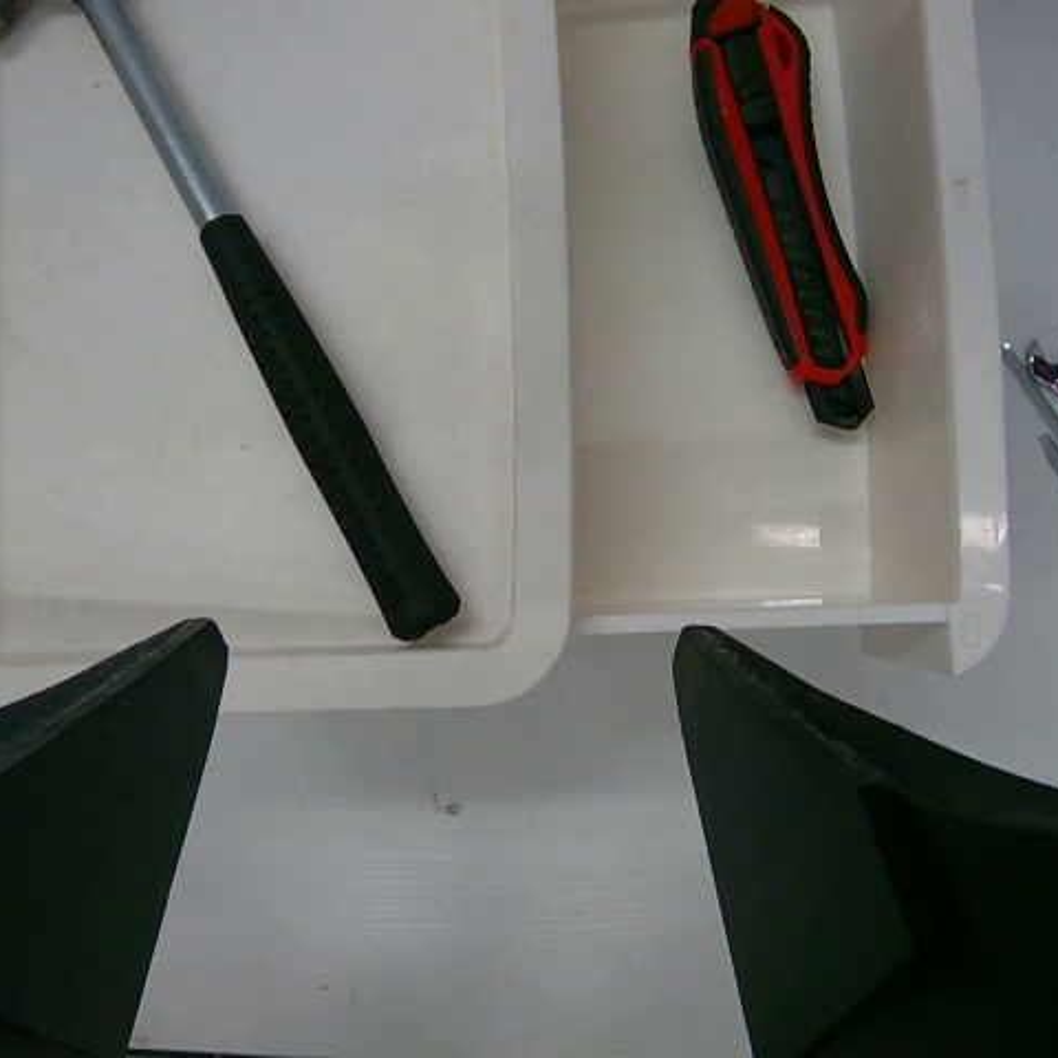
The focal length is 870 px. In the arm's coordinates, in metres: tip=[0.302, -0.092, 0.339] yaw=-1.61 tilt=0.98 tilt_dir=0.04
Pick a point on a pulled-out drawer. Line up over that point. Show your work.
Pulled-out drawer: at (962, 331)
Where the gripper would land: (489, 634)
Error right in the image: about 0.132 m
Error up in the image: about 0.085 m
Image right, in the arm's axes = (cos(yaw), sin(yaw)) = (cos(-1.61), sin(-1.61)) = (-0.039, -0.999)
Image up, in the arm's axes = (-sin(yaw), cos(yaw)) = (0.999, -0.039)
Move = error right * image right + error up * image up = 0.132 * (-0.039, -0.999) + 0.085 * (0.999, -0.039) = (0.080, -0.135) m
Target = tip + move = (0.302, -0.092) + (0.080, -0.135) = (0.382, -0.227) m
Length of the move = sqrt(0.080^2 + (-0.135)^2) = 0.157 m
Lined up before the move (within 0.02 m)? 0.157 >= 0.02, so no
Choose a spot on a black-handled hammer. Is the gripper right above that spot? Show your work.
Black-handled hammer: at (311, 419)
Where the gripper would land: (489, 634)
Error right in the image: about -0.048 m
Error up in the image: about 0.057 m
Image right, in the arm's axes = (cos(yaw), sin(yaw)) = (cos(-1.61), sin(-1.61)) = (-0.039, -0.999)
Image up, in the arm's axes = (-sin(yaw), cos(yaw)) = (0.999, -0.039)
Move = error right * image right + error up * image up = -0.048 * (-0.039, -0.999) + 0.057 * (0.999, -0.039) = (0.059, 0.046) m
Target = tip + move = (0.302, -0.092) + (0.059, 0.046) = (0.361, -0.046) m
Length of the move = sqrt(0.059^2 + 0.046^2) = 0.075 m
Lined up (within 0.02 m)? 0.075 >= 0.02, so no
